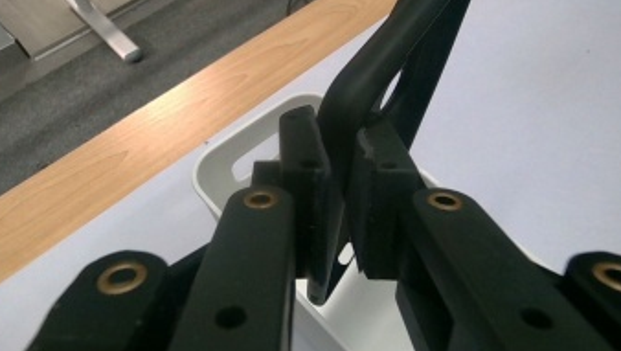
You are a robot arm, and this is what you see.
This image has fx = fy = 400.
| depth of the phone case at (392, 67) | 104 mm |
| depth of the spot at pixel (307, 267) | 93 mm |
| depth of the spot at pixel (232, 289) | 60 mm |
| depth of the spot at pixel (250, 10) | 1550 mm |
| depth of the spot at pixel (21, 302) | 272 mm |
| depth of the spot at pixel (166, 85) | 1330 mm |
